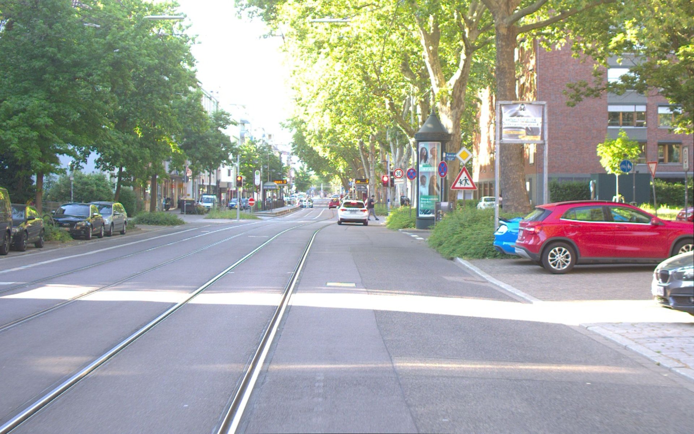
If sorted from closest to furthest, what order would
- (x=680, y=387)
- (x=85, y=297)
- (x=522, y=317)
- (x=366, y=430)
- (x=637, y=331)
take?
(x=366, y=430) → (x=680, y=387) → (x=637, y=331) → (x=522, y=317) → (x=85, y=297)

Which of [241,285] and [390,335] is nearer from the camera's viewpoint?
[390,335]

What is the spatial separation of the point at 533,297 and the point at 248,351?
949cm

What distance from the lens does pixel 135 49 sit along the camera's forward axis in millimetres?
43585

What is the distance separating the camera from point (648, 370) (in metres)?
11.8

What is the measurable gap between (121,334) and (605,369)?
520cm

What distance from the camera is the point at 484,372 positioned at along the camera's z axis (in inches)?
433

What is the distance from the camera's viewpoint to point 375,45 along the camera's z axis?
64.5 meters

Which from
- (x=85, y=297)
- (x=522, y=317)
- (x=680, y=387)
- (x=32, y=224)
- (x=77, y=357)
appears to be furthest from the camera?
(x=32, y=224)

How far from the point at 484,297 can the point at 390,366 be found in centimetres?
913

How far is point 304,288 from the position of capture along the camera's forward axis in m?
20.3

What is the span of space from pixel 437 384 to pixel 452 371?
784mm

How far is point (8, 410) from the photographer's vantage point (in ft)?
28.6

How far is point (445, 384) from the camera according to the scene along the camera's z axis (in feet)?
33.5

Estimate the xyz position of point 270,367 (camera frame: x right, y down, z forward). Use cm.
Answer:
(-66, 136, 1097)

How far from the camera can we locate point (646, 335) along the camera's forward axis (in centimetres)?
1453

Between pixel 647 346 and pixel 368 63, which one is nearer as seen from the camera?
pixel 647 346

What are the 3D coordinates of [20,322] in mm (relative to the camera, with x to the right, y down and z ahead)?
(-3908, 1310, 14900)

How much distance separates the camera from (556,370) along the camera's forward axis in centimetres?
1145

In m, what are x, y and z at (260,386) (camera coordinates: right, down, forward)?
(-0.67, 1.38, 9.92)

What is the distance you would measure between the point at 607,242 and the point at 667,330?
1070 cm

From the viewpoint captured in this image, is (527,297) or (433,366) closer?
(433,366)

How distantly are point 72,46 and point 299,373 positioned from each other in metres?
35.6
